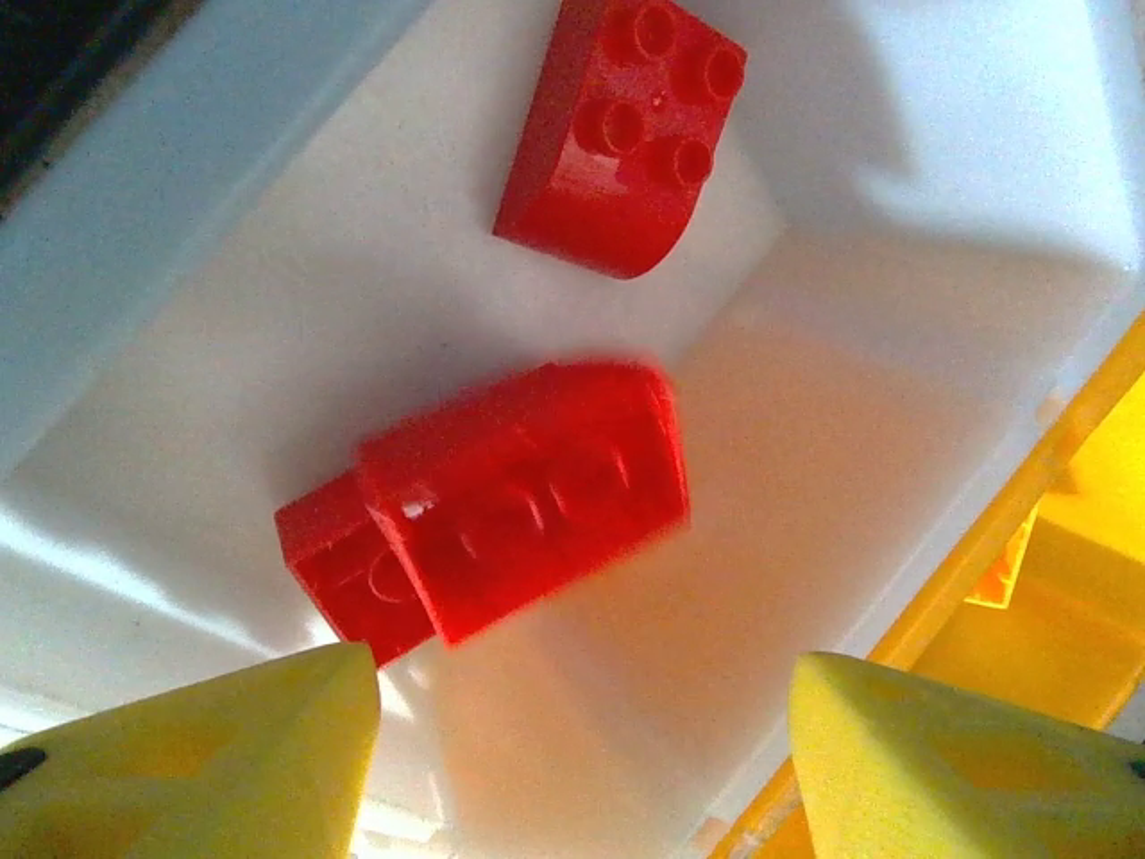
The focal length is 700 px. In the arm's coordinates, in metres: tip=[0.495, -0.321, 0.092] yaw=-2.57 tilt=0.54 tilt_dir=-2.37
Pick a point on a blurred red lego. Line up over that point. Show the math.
Blurred red lego: at (519, 493)
Where the gripper would land: (478, 557)
Gap right in the image: about 0.009 m
Gap up in the image: about 0.010 m
Image right, in the arm's axes = (cos(yaw), sin(yaw)) = (cos(-2.57), sin(-2.57)) = (-0.841, -0.541)
Image up, in the arm's axes = (-sin(yaw), cos(yaw)) = (0.541, -0.841)
Move = gap right * image right + gap up * image up = 0.009 * (-0.841, -0.541) + 0.010 * (0.541, -0.841) = (-0.002, -0.013) m
Goal = tip + move = (0.495, -0.321) + (-0.002, -0.013) = (0.493, -0.334) m
Length of the move = sqrt((-0.002)^2 + (-0.013)^2) = 0.013 m
Already lined up (within 0.02 m)? 0.013 < 0.02, so yes
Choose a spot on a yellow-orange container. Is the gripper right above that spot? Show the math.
Yellow-orange container: at (1074, 591)
Where the gripper would land: (478, 557)
Gap right in the image: about 0.168 m
Gap up in the image: about -0.050 m
Image right, in the arm's axes = (cos(yaw), sin(yaw)) = (cos(-2.57), sin(-2.57)) = (-0.841, -0.541)
Image up, in the arm's axes = (-sin(yaw), cos(yaw)) = (0.541, -0.841)
Move = gap right * image right + gap up * image up = 0.168 * (-0.841, -0.541) + (-0.050) * (0.541, -0.841) = (-0.168, -0.049) m
Goal = tip + move = (0.495, -0.321) + (-0.168, -0.049) = (0.327, -0.370) m
Length of the move = sqrt((-0.168)^2 + (-0.049)^2) = 0.175 m
Lined up (within 0.02 m)? 0.175 >= 0.02, so no
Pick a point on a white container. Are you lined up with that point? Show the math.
White container: at (859, 324)
Where the gripper would land: (478, 557)
Gap right in the image: about 0.083 m
Gap up in the image: about 0.033 m
Image right, in the arm's axes = (cos(yaw), sin(yaw)) = (cos(-2.57), sin(-2.57)) = (-0.841, -0.541)
Image up, in the arm's axes = (-sin(yaw), cos(yaw)) = (0.541, -0.841)
Move = gap right * image right + gap up * image up = 0.083 * (-0.841, -0.541) + 0.033 * (0.541, -0.841) = (-0.052, -0.073) m
Goal = tip + move = (0.495, -0.321) + (-0.052, -0.073) = (0.443, -0.394) m
Length of the move = sqrt((-0.052)^2 + (-0.073)^2) = 0.090 m
Lined up (within 0.02 m)? 0.090 >= 0.02, so no
